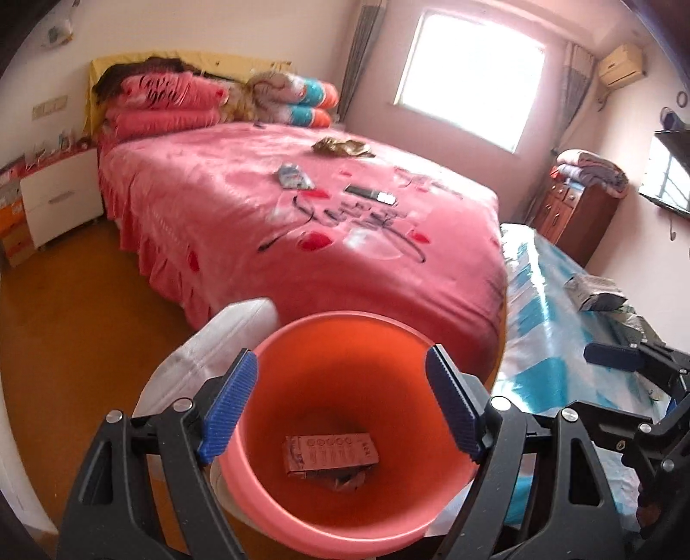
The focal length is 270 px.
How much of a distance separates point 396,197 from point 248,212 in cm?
43.5

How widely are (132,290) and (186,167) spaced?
0.555 m

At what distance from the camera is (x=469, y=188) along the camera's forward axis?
1.216 meters

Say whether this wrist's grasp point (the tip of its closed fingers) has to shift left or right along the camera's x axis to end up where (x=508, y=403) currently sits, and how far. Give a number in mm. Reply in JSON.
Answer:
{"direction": "right", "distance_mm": 55}

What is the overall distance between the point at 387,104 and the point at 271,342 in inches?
122.53

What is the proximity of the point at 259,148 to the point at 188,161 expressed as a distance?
34.2 cm

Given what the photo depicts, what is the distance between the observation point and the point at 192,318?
23.55 inches

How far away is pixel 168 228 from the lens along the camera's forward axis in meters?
0.529

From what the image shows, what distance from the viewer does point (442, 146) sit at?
7.921ft

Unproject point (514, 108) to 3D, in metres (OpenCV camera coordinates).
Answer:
(1.796, -1.790, 1.840)

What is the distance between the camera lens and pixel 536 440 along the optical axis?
0.053 meters

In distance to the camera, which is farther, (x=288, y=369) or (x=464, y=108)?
(x=464, y=108)

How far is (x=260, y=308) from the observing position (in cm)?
31.0

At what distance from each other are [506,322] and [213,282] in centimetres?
49.8

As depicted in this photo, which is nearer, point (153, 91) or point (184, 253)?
point (184, 253)

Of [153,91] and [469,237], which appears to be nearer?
[469,237]

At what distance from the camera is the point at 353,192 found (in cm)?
68.4

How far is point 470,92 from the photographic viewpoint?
202.9 centimetres

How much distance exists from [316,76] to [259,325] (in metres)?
3.073

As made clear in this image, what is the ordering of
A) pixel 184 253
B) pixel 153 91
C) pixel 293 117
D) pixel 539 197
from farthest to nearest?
1. pixel 539 197
2. pixel 293 117
3. pixel 153 91
4. pixel 184 253

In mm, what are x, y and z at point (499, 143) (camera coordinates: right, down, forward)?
(1629, -1420, 2090)

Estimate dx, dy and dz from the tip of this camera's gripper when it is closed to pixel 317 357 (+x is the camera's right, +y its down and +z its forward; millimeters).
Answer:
(-25, 46, 141)

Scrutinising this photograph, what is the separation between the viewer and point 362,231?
0.474m

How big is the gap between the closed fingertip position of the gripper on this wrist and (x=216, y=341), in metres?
0.170

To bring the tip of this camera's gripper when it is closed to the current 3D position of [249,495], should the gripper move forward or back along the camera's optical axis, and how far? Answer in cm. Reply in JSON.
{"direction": "back", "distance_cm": 2.0}

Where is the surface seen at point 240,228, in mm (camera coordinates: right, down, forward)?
(-180, -95, 445)

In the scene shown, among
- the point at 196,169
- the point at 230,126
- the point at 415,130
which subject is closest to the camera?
the point at 196,169
